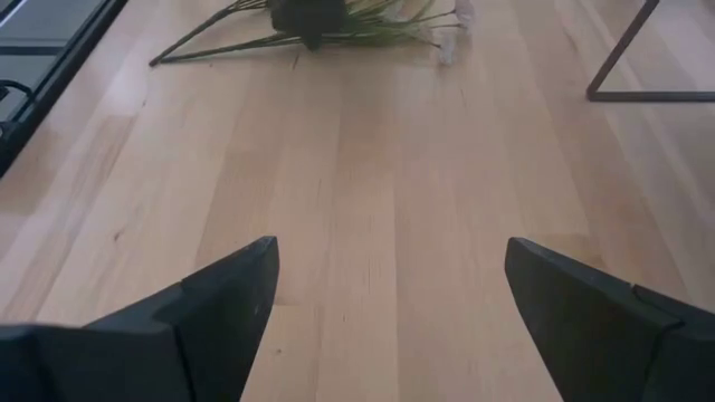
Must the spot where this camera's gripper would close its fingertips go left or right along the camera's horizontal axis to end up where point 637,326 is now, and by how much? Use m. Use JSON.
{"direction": "right", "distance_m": 0.038}

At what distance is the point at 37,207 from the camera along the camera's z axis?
27.1cm

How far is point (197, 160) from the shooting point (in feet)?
0.96

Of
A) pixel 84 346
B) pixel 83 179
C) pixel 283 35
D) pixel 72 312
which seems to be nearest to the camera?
pixel 84 346

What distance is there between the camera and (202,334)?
0.07 metres

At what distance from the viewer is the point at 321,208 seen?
266 millimetres

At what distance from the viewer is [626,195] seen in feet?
0.88

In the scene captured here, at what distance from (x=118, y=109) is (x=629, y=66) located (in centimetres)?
49.2

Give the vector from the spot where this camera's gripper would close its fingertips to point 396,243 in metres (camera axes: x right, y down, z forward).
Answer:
(0.017, 0.012, 0.140)

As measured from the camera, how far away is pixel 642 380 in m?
0.06

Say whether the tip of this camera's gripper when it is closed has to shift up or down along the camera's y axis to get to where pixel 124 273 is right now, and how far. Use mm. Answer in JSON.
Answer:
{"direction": "down", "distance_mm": 31}

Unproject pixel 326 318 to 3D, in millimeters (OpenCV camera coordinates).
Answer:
(-18, 73, 222)

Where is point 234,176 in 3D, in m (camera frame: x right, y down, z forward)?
(-0.097, -0.019, 0.284)

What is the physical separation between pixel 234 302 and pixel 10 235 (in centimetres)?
28.9

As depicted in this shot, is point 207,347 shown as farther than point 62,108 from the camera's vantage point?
No

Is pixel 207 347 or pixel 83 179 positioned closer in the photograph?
pixel 207 347

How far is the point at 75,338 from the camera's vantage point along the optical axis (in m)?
0.04

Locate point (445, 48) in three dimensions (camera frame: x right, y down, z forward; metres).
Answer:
(0.092, -0.158, 0.370)

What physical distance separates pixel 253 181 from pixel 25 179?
18.6cm

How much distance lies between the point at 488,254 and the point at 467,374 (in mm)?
79

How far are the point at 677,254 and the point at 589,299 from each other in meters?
0.24

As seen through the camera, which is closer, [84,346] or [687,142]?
[84,346]

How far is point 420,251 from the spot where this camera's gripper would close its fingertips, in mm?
141

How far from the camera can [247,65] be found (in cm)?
36.2

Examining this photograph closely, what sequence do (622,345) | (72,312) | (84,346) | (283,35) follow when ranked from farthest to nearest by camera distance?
(283,35), (72,312), (622,345), (84,346)

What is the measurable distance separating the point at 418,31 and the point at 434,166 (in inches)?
7.23

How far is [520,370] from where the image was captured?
204 mm
